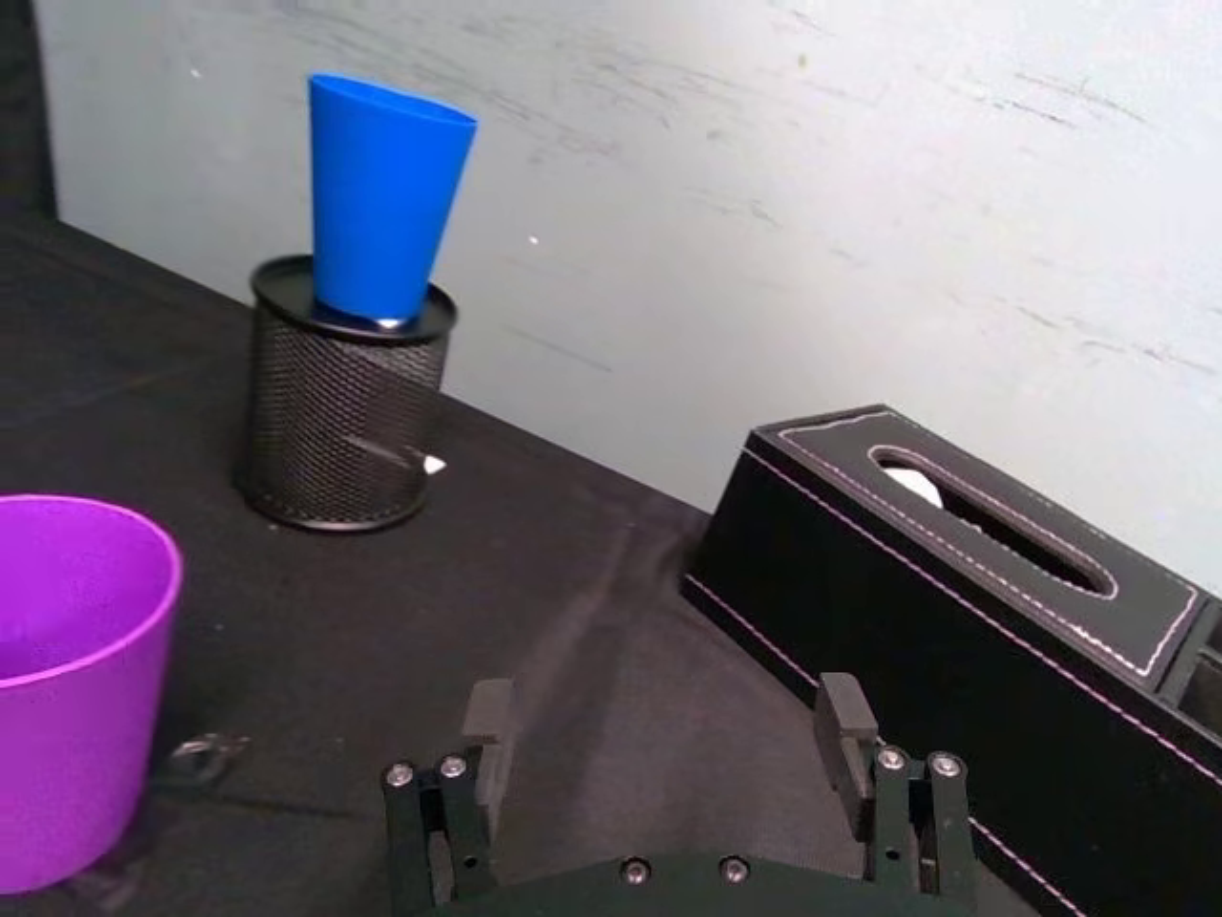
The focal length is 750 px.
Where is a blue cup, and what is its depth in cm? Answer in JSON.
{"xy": [392, 148], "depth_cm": 26.6}
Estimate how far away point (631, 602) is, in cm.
35.4
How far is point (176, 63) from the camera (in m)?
0.778
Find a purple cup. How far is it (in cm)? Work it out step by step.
Location: (90, 574)
Edges: (90, 501), (90, 864)
Size in pixels = 864 − 501 = 363 px
Actual size ≈ 9.2 cm
Distance = focal length × actual size / size in pixels = 750 × 9.2 / 363 = 19.0 cm
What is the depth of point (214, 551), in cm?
30.2
